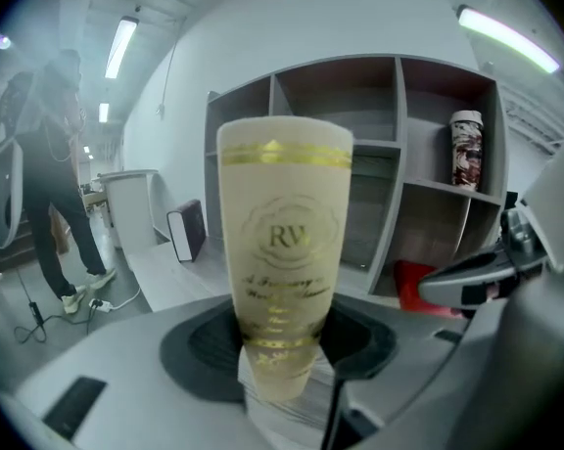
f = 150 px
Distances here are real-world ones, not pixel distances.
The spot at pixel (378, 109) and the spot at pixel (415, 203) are 28.5 cm apart.
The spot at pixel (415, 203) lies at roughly 32.5 cm from the camera.
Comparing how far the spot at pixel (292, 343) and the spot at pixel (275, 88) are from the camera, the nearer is the spot at pixel (292, 343).
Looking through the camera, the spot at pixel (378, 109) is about 30.1 cm away.
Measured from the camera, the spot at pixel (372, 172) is 35.1 cm away.
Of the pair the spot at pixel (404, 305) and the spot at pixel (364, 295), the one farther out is the spot at pixel (364, 295).
